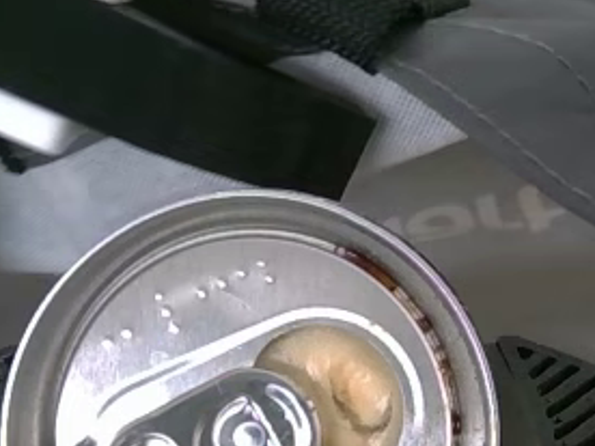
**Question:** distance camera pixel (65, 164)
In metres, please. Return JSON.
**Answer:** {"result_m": 0.209}

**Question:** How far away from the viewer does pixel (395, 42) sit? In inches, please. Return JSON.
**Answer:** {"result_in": 6.5}

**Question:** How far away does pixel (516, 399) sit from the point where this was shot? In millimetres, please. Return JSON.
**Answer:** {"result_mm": 99}

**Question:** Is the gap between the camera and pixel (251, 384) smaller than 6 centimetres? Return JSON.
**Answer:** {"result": false}

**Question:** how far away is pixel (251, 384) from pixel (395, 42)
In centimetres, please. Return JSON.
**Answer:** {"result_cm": 9.4}

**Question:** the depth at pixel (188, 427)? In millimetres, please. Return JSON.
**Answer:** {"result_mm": 89}

